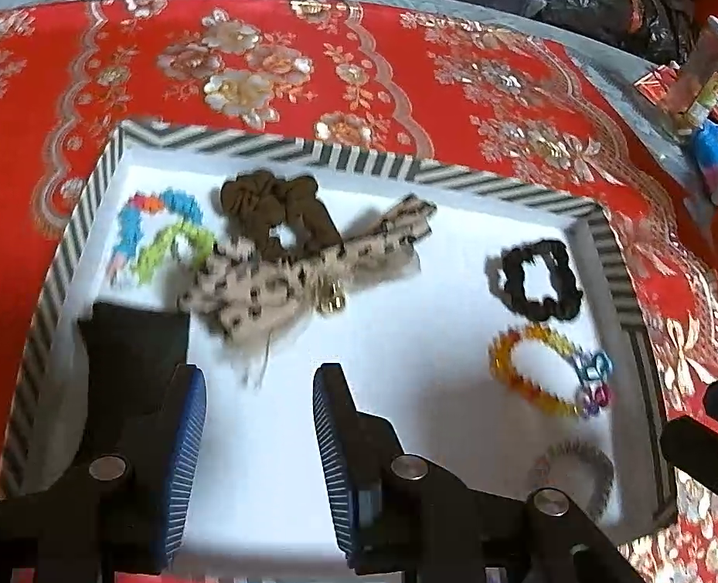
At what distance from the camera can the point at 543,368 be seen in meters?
0.272

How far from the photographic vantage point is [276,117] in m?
0.328

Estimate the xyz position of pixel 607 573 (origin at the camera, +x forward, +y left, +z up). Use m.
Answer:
(0.057, -0.041, -0.043)

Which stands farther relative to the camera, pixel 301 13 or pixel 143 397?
pixel 301 13

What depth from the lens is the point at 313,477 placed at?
0.206 m

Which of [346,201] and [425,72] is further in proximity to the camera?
[425,72]

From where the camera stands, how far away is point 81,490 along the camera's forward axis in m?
0.069

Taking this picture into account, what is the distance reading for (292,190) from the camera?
25.5 centimetres

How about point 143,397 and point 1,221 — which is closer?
point 143,397

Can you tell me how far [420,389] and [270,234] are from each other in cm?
11.6

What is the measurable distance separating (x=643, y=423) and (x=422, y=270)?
0.174 meters

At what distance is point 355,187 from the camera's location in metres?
0.296

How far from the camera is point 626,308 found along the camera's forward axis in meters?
0.283

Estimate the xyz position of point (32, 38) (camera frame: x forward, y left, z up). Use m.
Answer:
(0.319, 0.294, 0.238)

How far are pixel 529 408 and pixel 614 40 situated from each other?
2.836 feet

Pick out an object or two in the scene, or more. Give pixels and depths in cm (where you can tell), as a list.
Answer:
- black scrunchie (535,282): 30.6 cm
- colourful bead bracelet (157,232)
- grey bead bracelet (574,471)
- orange-yellow bead bracelet (543,367)
- black block (134,347): 18.6 cm
- leopard-print hair tie (284,282)

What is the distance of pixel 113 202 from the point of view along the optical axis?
238mm

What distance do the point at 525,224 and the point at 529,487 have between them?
183 millimetres
